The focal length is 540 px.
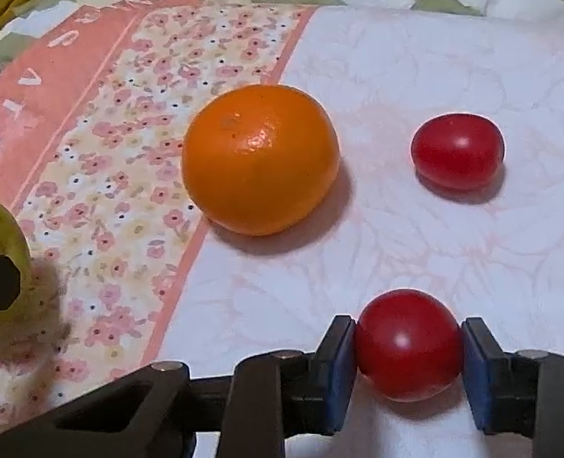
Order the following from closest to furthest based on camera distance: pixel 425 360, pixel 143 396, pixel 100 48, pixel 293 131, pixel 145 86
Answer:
pixel 143 396, pixel 425 360, pixel 293 131, pixel 145 86, pixel 100 48

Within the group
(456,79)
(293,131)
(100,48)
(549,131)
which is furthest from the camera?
(100,48)

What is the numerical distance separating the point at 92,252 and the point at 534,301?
0.176 metres

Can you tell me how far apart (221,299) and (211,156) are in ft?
0.169

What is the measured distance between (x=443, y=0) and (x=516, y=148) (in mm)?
343

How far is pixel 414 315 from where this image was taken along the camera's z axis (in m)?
0.130

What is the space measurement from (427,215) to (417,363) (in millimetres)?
85

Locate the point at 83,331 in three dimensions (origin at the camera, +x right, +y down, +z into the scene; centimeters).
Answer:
(-8.0, 4.0, 20.6)

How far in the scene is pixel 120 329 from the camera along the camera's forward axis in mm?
202

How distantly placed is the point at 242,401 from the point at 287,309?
10.6 centimetres

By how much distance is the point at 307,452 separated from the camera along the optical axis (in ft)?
0.530

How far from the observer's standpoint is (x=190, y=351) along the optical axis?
0.191 meters

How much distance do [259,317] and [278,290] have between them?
0.012m

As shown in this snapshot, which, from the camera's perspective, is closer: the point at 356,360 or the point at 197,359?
the point at 356,360

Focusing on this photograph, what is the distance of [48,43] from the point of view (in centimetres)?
31.7

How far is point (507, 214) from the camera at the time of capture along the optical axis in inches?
7.52

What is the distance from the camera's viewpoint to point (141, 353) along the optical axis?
0.639ft

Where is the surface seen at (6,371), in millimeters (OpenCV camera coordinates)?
(-117, 59, 203)

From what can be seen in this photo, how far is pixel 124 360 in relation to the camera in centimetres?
19.4

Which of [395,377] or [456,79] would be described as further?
[456,79]

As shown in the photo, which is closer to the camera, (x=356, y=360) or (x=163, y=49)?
(x=356, y=360)

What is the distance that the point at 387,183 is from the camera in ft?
0.693

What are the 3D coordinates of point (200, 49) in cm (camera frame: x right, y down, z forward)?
(-4.7, -9.6, 28.8)
